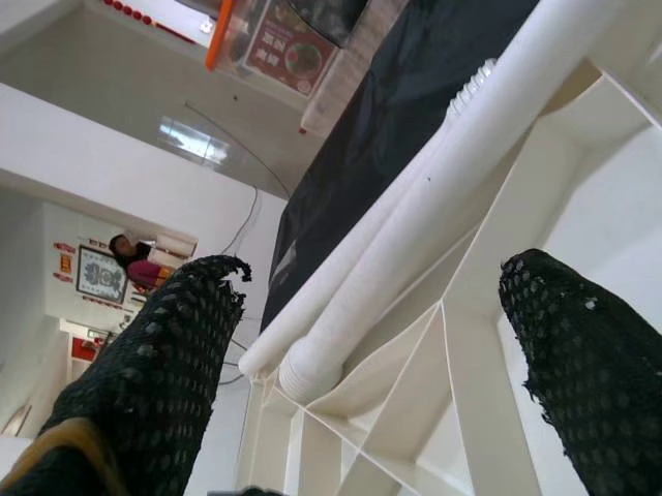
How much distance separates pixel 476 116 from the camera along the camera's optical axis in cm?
17.8

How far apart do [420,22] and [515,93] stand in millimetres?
378

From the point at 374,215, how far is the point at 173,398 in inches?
8.53

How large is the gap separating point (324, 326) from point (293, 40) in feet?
2.92

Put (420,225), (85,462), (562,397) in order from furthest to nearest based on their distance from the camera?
(420,225) > (562,397) > (85,462)

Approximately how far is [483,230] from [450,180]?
2.7 cm

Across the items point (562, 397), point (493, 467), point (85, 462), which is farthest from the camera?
point (493, 467)

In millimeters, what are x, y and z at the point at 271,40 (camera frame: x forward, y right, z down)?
(986, -140, -487)

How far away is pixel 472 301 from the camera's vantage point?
200mm

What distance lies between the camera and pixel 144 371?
0.205 feet

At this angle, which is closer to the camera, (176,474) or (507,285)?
(176,474)

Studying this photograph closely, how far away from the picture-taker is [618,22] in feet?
0.48

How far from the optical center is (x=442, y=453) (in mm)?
208

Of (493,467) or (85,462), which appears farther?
(493,467)

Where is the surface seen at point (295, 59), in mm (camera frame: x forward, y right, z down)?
(1018, -86, -456)

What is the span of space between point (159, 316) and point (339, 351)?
0.22 metres

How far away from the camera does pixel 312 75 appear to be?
1.05 m

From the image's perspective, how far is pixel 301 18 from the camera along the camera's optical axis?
3.054ft

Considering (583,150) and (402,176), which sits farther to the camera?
(402,176)

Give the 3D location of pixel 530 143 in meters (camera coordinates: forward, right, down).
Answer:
(0.177, 0.085, -0.044)

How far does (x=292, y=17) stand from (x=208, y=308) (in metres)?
1.01

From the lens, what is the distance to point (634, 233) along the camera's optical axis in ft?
0.50

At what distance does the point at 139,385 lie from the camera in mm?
61
